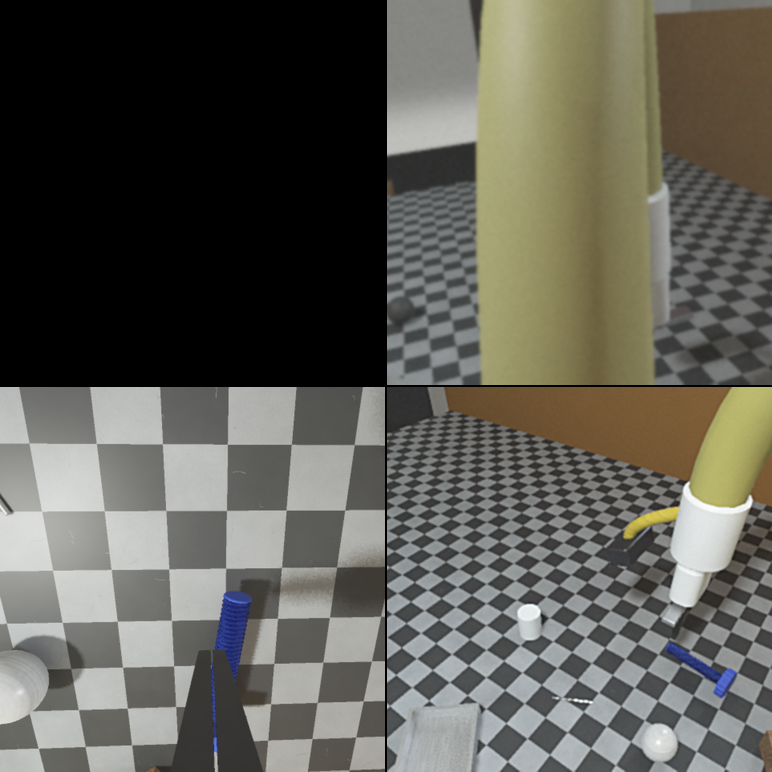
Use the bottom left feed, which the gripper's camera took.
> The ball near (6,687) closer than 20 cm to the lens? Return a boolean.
true
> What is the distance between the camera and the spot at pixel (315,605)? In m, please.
Approximately 0.176 m.
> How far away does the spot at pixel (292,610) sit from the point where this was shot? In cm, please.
Around 17.7 cm.
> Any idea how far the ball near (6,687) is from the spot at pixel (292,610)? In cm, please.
Roughly 16.6 cm in a straight line.
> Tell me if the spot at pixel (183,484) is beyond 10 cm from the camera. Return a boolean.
true
